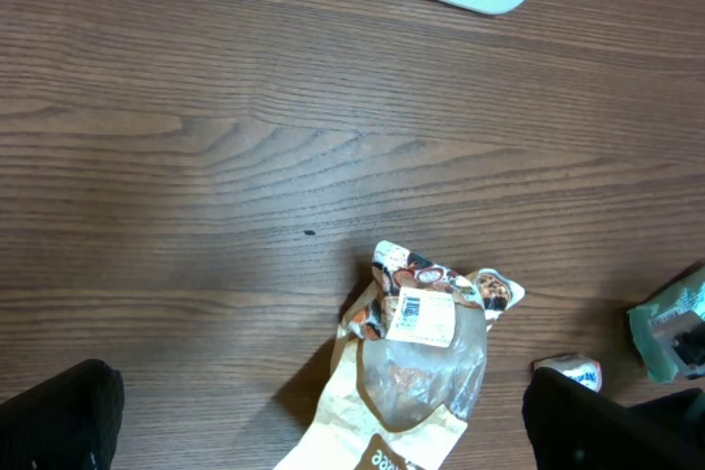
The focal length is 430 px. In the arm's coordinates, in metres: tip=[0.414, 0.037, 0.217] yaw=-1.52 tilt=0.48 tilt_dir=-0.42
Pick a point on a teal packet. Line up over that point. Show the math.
Teal packet: at (697, 300)
Where the gripper would land: (248, 271)
Error right in the image ~ 0.399 m
Error up in the image ~ -0.030 m
Image right, in the arm's axes = (cos(yaw), sin(yaw)) = (cos(-1.52), sin(-1.52)) = (0.051, -0.999)
Image up, in the arm's axes = (-sin(yaw), cos(yaw)) = (0.999, 0.051)
Move = error right * image right + error up * image up = 0.399 * (0.051, -0.999) + (-0.030) * (0.999, 0.051) = (-0.010, -0.400) m
Goal = tip + move = (0.414, 0.037) + (-0.010, -0.400) = (0.404, -0.363) m
Length of the move = sqrt((-0.010)**2 + (-0.400)**2) = 0.400 m
Lined up before the move (within 0.02 m)? 0.400 >= 0.02, so no
